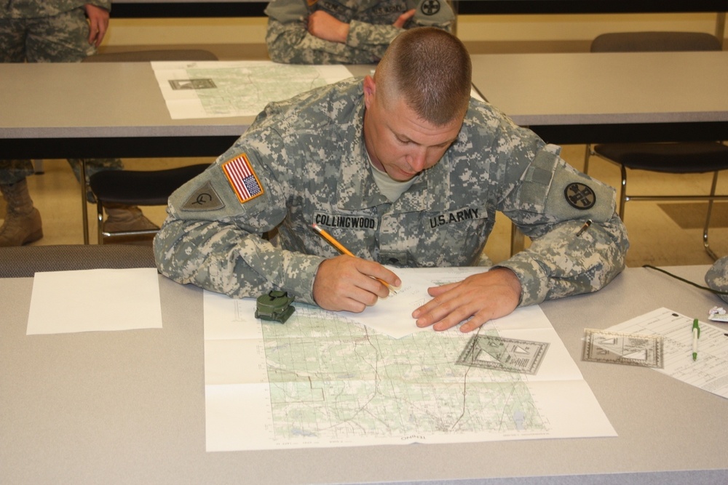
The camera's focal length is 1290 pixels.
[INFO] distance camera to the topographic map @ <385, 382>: 6ft
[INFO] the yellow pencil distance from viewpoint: 7ft
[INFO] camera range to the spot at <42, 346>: 6ft
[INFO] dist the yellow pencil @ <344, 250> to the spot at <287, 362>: 1ft
